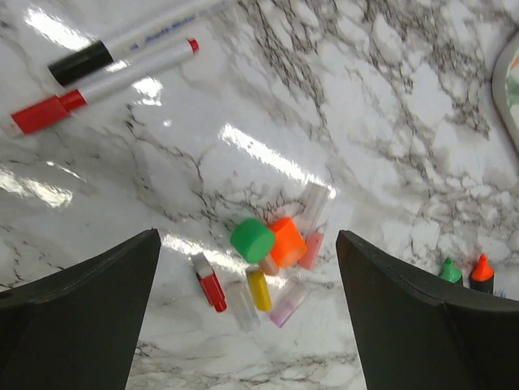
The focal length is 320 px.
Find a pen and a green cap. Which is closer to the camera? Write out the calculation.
Pen: pixel (54, 109), depth ≈ 16.3 cm
Green cap: pixel (253, 239), depth ≈ 20.8 cm
Compare the depths: 16.3 < 20.8
Closer: pen
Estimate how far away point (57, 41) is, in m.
0.165
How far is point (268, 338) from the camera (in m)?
0.267
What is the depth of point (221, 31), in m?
0.197
